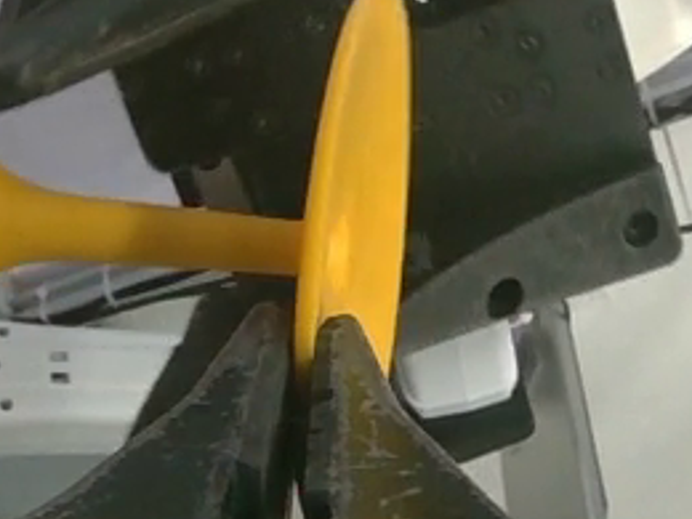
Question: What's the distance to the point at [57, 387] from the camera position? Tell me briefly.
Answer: It's 0.509 meters away.

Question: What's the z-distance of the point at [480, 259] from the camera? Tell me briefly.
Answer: About 0.214 meters from the camera.

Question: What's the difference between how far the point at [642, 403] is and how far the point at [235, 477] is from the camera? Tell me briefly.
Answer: About 1.285 meters further away.

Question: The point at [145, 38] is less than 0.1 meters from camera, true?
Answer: No

